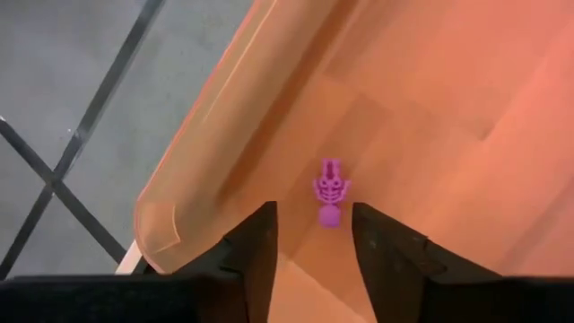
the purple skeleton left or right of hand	Right.
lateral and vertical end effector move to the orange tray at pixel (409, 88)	Right 51 millimeters; up 41 millimeters.
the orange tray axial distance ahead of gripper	57 millimeters.
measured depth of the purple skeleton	149 millimeters.
